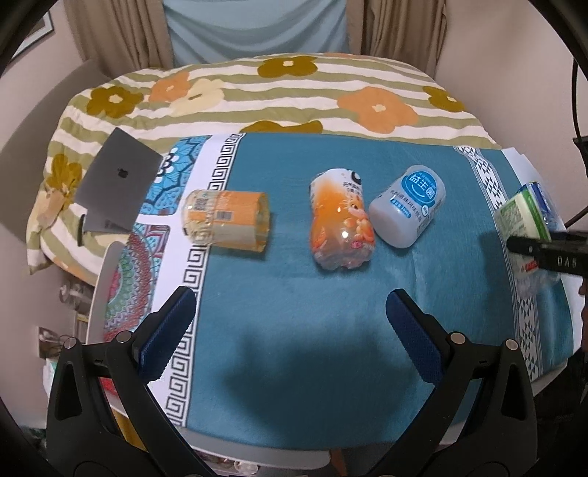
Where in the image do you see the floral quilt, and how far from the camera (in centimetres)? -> 276,95, 70.5 centimeters
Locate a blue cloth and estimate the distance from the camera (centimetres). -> 312,330, 19.5 centimeters
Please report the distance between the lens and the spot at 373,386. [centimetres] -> 16.1 centimeters.
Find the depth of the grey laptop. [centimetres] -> 47.0 centimeters.
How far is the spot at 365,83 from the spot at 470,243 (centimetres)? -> 77.3 centimeters.
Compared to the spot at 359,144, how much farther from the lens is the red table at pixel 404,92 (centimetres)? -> No red table visible.
